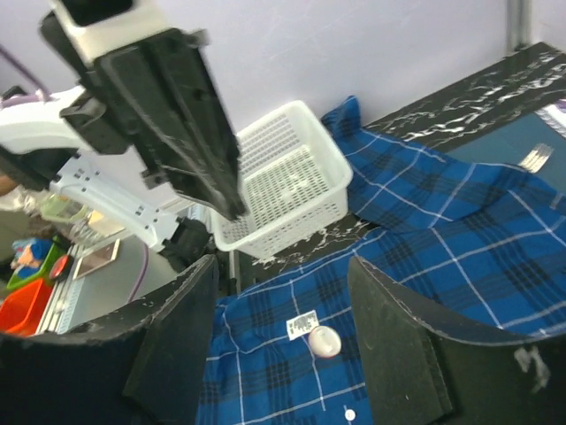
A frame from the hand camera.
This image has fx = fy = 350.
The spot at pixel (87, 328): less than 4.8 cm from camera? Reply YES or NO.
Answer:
NO.
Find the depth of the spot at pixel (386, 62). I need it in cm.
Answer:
Somewhere near 76.0 cm.
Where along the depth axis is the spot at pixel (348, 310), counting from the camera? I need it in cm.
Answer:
Looks like 51.0 cm.
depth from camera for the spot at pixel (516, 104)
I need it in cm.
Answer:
It's roughly 63.0 cm from the lens.
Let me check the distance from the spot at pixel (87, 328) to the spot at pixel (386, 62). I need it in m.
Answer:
My estimate is 0.821 m.
